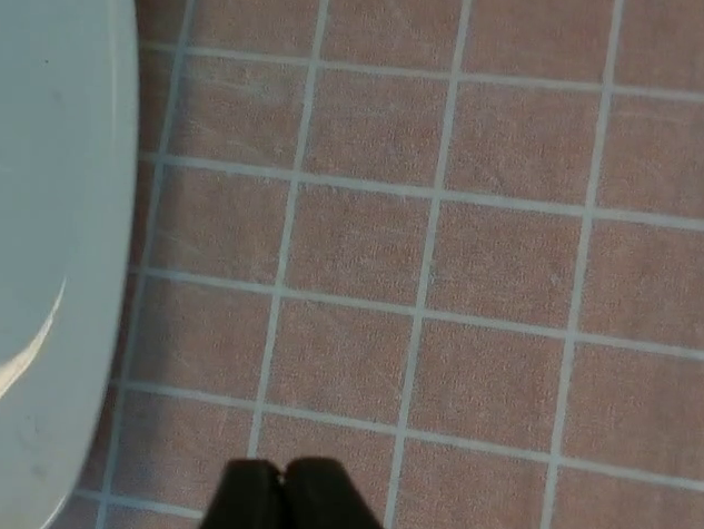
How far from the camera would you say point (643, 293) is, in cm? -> Around 32.9 cm
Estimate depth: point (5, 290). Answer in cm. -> Around 34.8 cm
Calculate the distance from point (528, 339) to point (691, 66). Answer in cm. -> Around 10.0 cm
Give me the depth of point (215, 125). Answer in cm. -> Around 35.1 cm
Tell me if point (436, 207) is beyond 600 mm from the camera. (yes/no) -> No
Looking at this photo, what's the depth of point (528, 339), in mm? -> Around 331 mm
